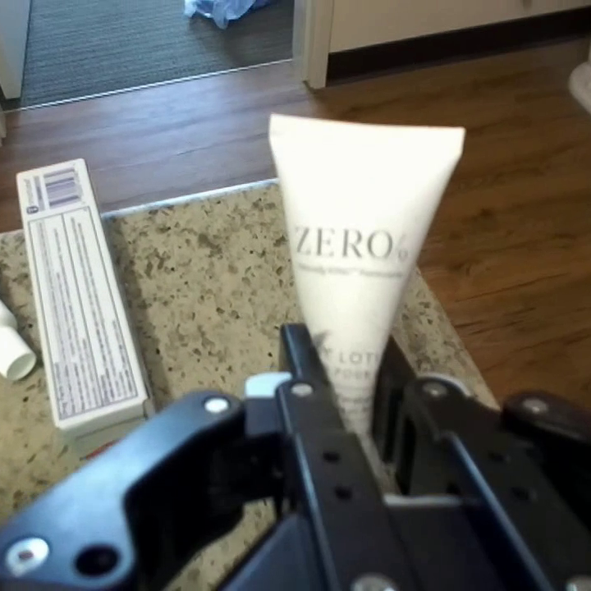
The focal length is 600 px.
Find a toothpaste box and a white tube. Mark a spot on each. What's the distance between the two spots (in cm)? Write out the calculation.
Toothpaste box: at (86, 304), depth ≈ 24.4 cm
White tube: at (365, 221), depth ≈ 14.0 cm
Difference in the image plane ≈ 9.1 cm
Depth difference = 24.4 - 14.0 = 10.4 cm
Straight-line distance = √(difference in the image plane² + depth difference²) = √(9.1² + 10.4²) = 13.8 cm
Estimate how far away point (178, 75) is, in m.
1.769
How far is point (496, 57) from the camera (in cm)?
182.2
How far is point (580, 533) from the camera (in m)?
0.078
